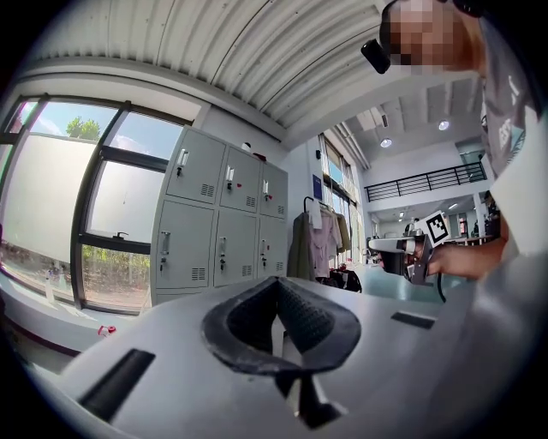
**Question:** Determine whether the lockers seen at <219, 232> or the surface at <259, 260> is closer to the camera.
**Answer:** It looks like the lockers seen at <219, 232> is nearer.

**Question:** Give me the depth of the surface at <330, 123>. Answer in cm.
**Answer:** The depth is 137.0 centimetres.

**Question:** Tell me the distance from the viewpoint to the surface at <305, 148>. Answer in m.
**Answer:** Its depth is about 2.269 metres.

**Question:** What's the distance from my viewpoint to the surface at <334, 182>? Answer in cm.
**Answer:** 347.8 centimetres from the camera.

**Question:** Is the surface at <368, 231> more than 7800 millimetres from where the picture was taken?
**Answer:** no

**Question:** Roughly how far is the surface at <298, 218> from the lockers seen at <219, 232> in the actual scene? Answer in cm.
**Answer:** Approximately 101.9 centimetres.

